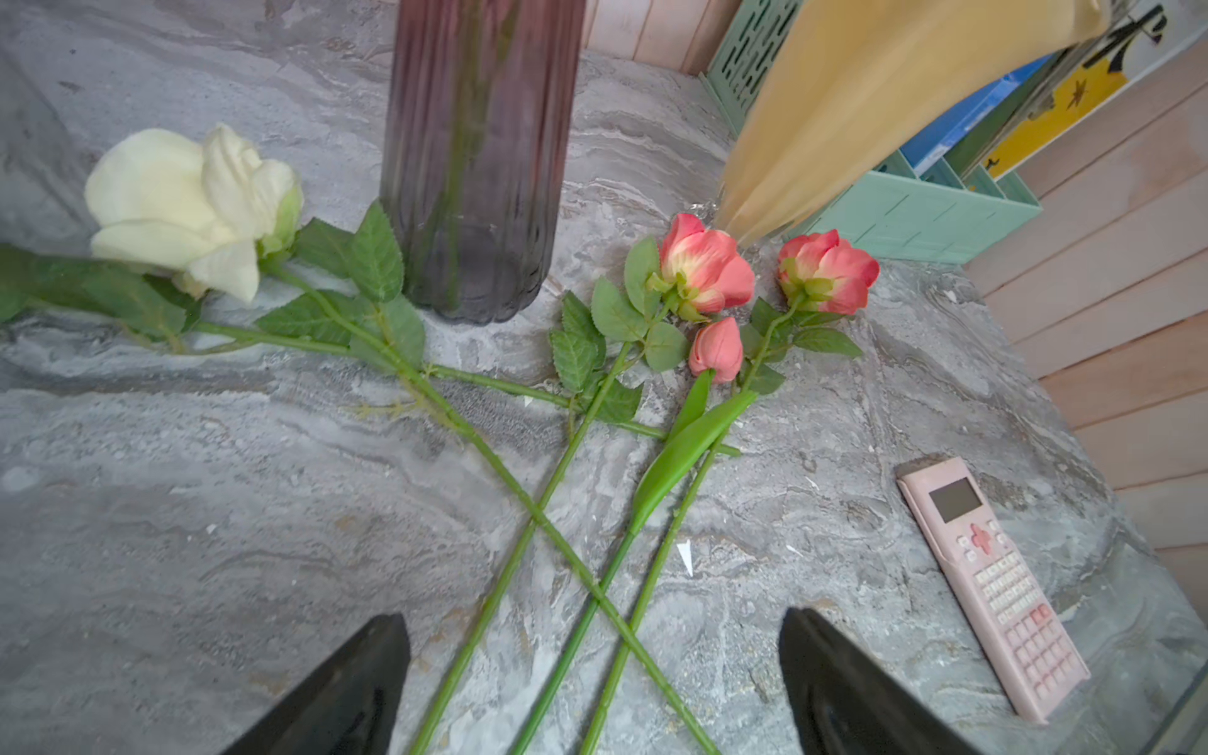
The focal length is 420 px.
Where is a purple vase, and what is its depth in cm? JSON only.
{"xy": [484, 56], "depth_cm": 15.3}
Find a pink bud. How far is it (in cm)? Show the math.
Position in the image: (719, 341)
Edges: (688, 358), (742, 346)
Apparent size = √((742 − 688)² + (358 − 346)²) = 55 px
Physical size ≈ 3.7 cm
Distance from the camera = focal length × physical size ÷ apparent size = 420 × 3.7 ÷ 55 = 28.3 cm
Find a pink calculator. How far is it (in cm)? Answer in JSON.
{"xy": [1038, 664], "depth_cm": 29.3}
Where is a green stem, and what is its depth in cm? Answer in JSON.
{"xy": [631, 533], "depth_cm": 23.9}
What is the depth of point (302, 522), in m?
0.196
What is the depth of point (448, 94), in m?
0.165
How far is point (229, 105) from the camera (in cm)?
27.5
